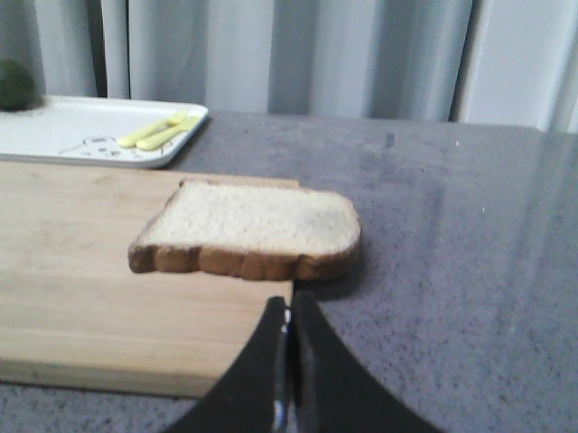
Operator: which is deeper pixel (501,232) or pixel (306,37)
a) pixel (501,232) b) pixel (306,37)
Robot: b) pixel (306,37)
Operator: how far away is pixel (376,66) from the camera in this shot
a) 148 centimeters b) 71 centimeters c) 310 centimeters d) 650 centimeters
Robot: b) 71 centimeters
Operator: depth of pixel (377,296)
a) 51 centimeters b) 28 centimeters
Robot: b) 28 centimeters
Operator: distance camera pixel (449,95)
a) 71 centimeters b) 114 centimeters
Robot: a) 71 centimeters
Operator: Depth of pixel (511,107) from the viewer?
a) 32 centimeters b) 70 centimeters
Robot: b) 70 centimeters
